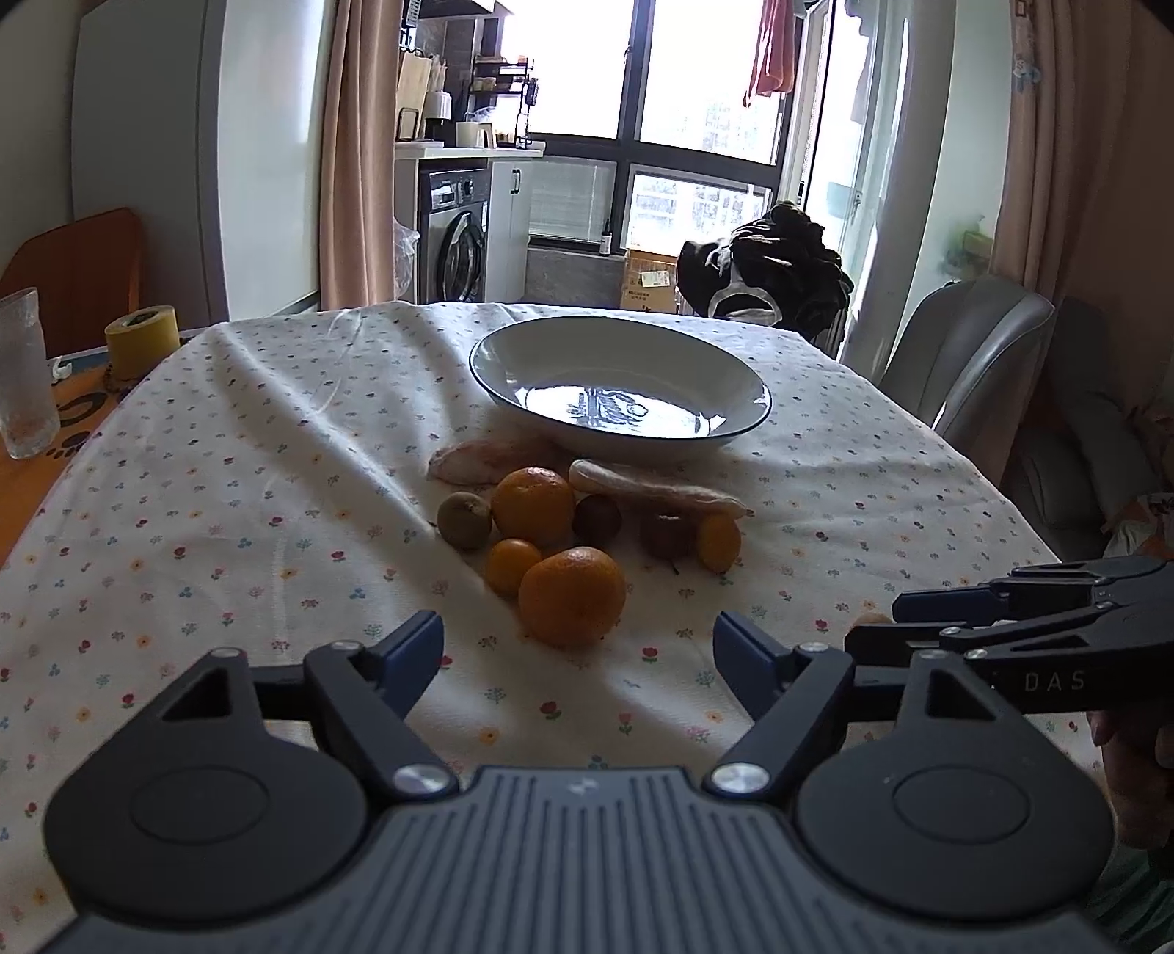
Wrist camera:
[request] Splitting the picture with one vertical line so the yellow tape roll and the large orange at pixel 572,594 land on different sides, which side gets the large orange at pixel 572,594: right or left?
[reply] right
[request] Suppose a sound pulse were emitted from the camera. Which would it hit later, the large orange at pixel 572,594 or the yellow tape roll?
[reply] the yellow tape roll
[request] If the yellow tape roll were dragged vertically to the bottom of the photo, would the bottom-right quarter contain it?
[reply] no
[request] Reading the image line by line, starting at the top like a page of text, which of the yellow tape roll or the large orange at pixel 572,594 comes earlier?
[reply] the yellow tape roll
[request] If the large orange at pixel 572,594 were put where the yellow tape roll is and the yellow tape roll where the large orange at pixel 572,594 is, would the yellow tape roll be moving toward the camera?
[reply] yes
